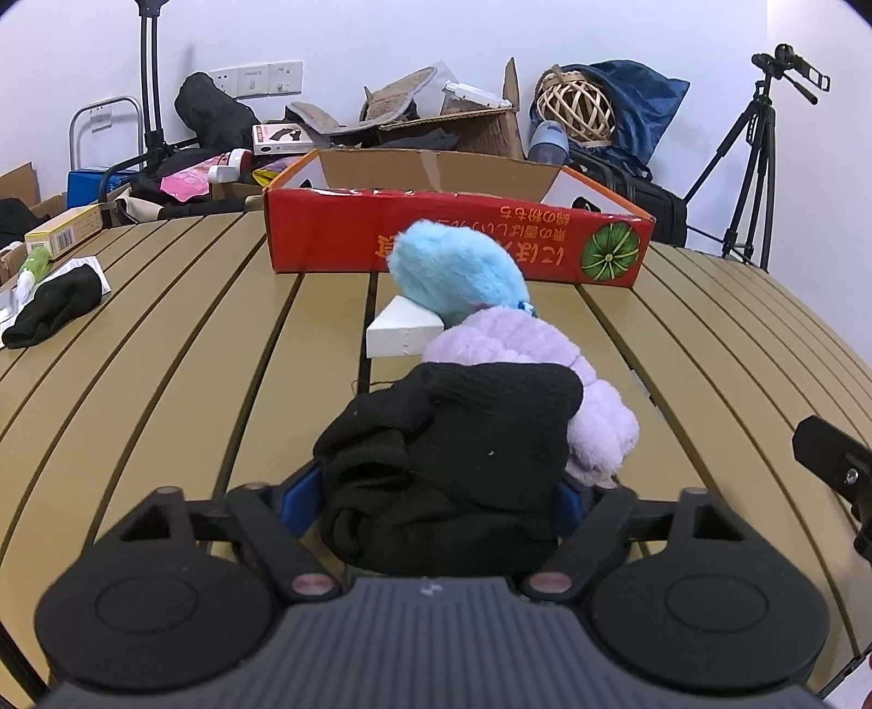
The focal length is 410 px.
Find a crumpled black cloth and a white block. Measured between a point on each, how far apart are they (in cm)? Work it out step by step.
Crumpled black cloth: pixel (453, 453), depth ≈ 12.2 cm
White block: pixel (401, 333), depth ≈ 22.6 cm
Gap across the image ≈ 5.1 cm
Depth gap = 22.6 - 12.2 = 10.4 cm
Distance = sqrt(gap across the image^2 + depth gap^2) = sqrt(5.1^2 + 10.4^2) = 11.6 cm
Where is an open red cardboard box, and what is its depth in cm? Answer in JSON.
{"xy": [336, 229], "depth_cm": 29.3}
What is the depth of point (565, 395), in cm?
12.7
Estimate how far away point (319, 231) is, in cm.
29.2
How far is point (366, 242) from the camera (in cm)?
30.3
